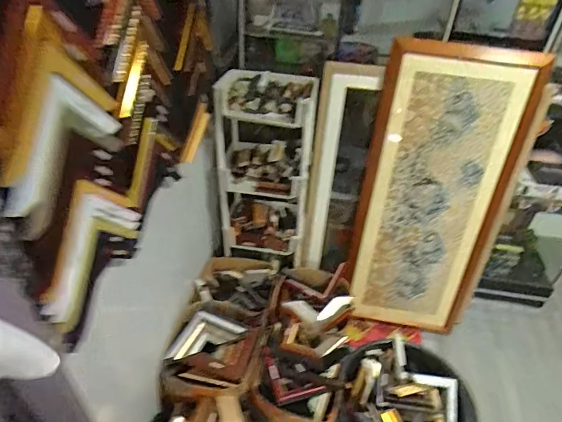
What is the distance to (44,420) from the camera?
1.03m

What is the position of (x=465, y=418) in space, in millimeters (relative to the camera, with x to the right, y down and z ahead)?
(613, 689, 1334)

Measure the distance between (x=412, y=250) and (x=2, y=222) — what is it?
54.65 inches

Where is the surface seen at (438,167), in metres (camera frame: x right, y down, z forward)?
(0.570, -0.159, 1.450)

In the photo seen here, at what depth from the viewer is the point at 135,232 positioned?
34.42 inches

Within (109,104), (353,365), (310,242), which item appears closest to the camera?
(109,104)

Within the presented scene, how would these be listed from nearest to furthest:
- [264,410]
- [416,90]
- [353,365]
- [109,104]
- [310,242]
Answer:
[109,104], [264,410], [416,90], [353,365], [310,242]

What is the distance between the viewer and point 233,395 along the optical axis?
122.8 centimetres

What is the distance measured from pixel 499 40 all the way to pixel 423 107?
331 mm

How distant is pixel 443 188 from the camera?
4.840 ft

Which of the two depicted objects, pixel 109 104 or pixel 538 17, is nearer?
pixel 109 104

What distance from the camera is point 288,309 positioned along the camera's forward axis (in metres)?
1.44

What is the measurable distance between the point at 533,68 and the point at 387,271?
878 millimetres

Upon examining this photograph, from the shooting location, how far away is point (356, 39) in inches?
61.02

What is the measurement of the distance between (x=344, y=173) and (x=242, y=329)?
863 millimetres

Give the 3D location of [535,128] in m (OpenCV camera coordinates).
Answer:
(0.885, -0.285, 1.394)

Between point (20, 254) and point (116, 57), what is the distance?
0.36 meters

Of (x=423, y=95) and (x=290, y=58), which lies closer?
(x=423, y=95)

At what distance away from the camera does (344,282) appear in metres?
1.57

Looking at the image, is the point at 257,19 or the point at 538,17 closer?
the point at 538,17

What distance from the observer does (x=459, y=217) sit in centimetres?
151.8

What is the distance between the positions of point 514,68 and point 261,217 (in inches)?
40.68

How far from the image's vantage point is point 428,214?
4.987ft
